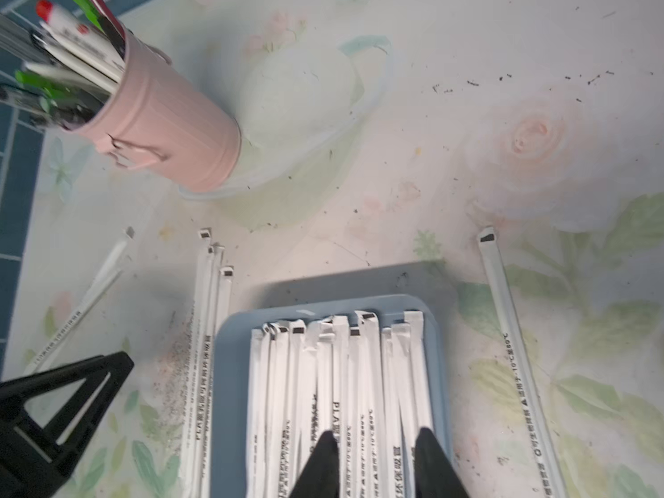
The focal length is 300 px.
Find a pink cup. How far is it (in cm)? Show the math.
Pixel: (157, 128)
Endpoints: (134, 169), (190, 84)
Apparent size = sqrt((190 - 134)**2 + (169 - 84)**2) = 102 px
Real size ~ 9.0 cm
Depth = focal length * real size / apparent size = 300 * 9.0 / 102 = 26.5 cm
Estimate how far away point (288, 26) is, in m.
0.349
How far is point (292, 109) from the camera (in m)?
0.326
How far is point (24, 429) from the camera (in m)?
0.166
